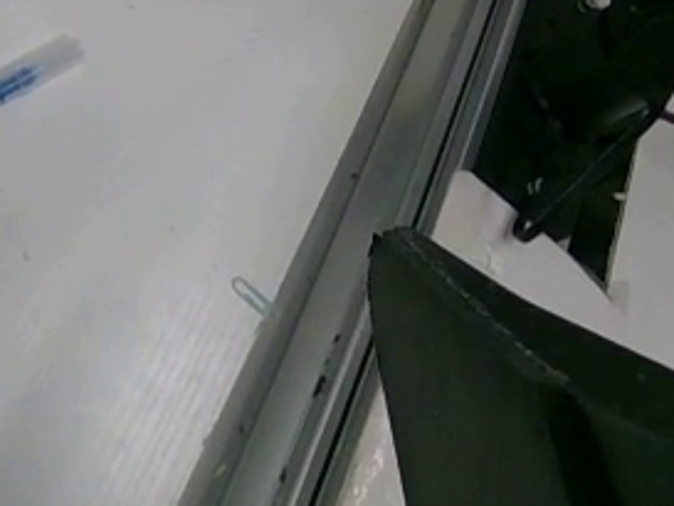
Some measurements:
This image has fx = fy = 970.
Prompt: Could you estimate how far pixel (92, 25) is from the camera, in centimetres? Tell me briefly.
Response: Looks like 44.9 cm.

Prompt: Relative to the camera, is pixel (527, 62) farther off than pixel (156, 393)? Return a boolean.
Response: true

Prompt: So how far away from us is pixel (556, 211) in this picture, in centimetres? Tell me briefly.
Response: The depth is 59.6 cm.

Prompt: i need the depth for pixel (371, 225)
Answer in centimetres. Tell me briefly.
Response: Somewhere near 52.3 cm.

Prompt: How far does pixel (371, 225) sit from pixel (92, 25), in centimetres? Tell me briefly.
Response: I'd say 17.9 cm.

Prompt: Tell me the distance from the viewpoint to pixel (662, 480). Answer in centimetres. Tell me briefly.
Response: 6.9 cm from the camera.

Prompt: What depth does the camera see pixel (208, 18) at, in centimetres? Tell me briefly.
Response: Estimated at 49.5 cm.

